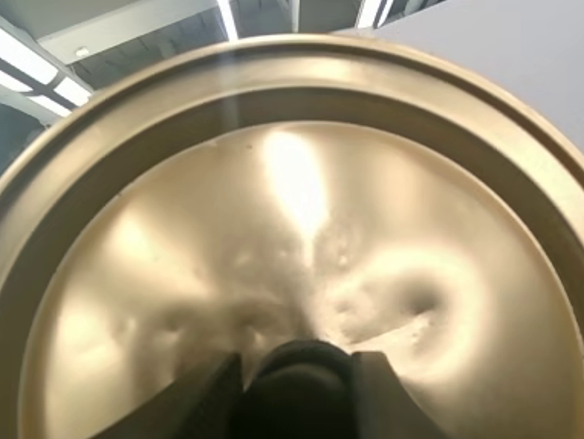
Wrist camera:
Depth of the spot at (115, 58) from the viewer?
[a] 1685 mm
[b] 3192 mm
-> [b] 3192 mm
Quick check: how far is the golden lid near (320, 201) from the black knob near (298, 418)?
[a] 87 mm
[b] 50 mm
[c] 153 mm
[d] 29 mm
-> [b] 50 mm
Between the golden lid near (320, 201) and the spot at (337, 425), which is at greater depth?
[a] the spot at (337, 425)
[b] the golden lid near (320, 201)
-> [b] the golden lid near (320, 201)
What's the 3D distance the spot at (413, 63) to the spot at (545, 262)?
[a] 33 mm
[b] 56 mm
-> [b] 56 mm
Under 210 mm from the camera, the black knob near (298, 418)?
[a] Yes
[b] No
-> [a] Yes
